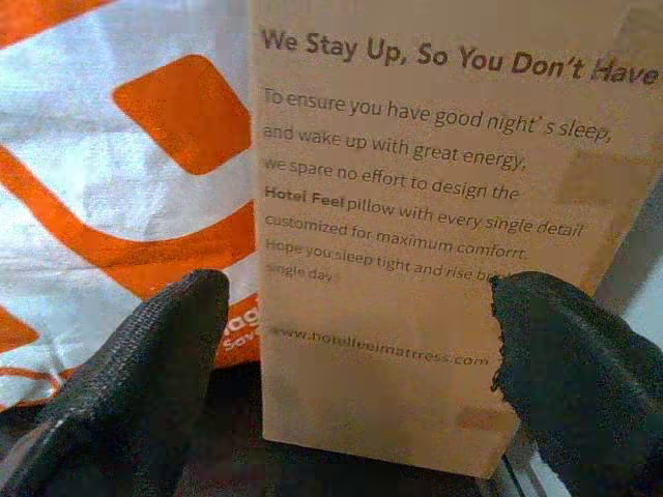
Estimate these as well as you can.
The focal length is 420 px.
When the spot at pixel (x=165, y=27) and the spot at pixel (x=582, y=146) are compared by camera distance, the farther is the spot at pixel (x=165, y=27).
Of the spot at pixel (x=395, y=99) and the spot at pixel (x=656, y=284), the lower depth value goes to the spot at pixel (x=395, y=99).
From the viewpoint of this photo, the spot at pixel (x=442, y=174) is 0.174 m away.
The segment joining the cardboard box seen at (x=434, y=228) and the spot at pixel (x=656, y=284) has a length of 0.123 m.
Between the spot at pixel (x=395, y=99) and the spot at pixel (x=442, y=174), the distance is 0.037 m.
